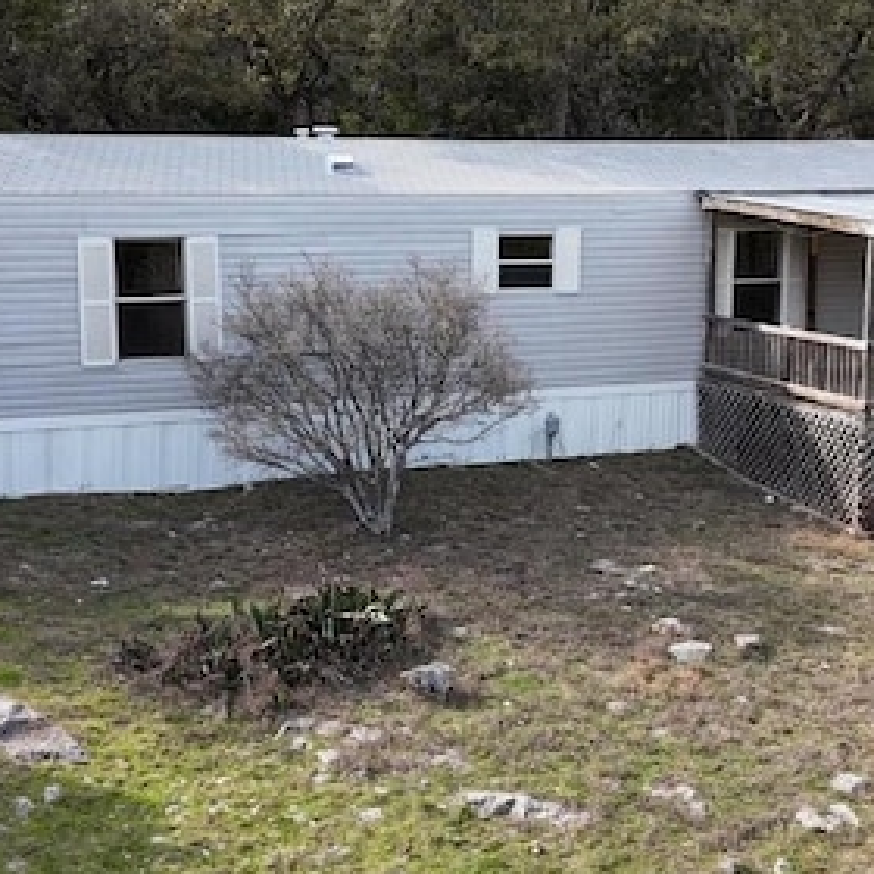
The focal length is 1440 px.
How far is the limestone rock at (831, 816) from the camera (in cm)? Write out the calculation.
Edges: (797, 823), (857, 815)
Actual span: about 30.9 cm
Apparent span = sqrt((857 - 797)^2 + (823 - 815)^2) = 61 px
Depth = focal length * actual span / apparent span = 1440 * 30.9 / 61 = 729.4 cm
